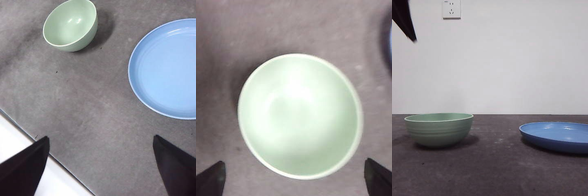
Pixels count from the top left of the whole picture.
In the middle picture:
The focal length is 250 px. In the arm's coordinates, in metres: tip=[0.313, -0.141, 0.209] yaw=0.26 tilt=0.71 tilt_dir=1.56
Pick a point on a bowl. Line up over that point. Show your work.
Bowl: pixel (300, 114)
Going straight down, the gripper lands at: (262, 180)
Gap right in the image ≈ 0.044 m
Gap up in the image ≈ 0.081 m
Image right, in the arm's axes = (cos(yaw), sin(yaw)) = (cos(0.26), sin(0.26)) = (0.966, 0.257)
Image up, in the arm's axes = (-sin(yaw), cos(yaw)) = (-0.257, 0.966)
Move = gap right * image right + gap up * image up = 0.044 * (0.966, 0.257) + 0.081 * (-0.257, 0.966) = (0.022, 0.090) m
Target = tip + move = (0.313, -0.141) + (0.022, 0.090) = (0.335, -0.051) m
Distance to move = sqrt(0.022^2 + 0.090^2) = 0.093 m
Already lined up (within 0.02 m)? 0.093 >= 0.02, so no
